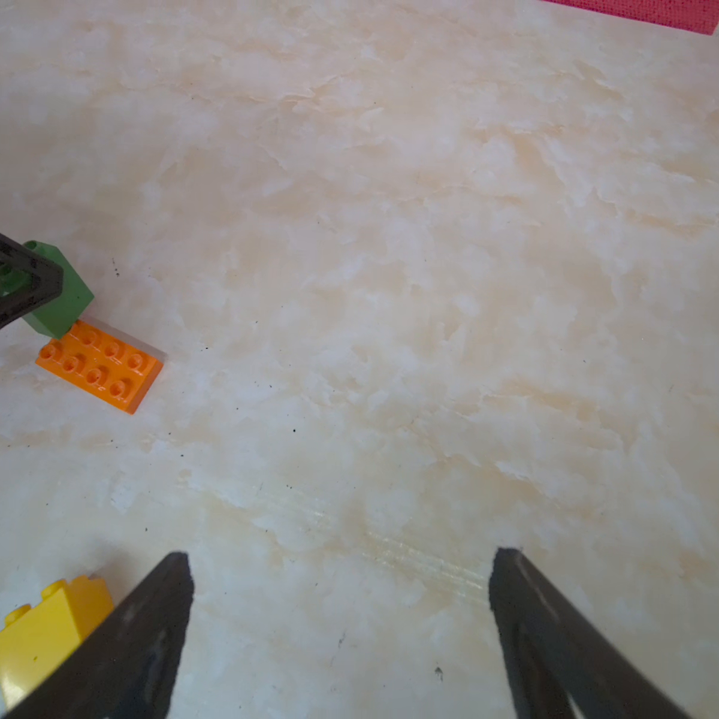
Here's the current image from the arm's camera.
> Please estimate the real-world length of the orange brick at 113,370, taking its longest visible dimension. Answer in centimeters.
The longest side of the orange brick at 113,370 is approximately 6.3 centimeters.
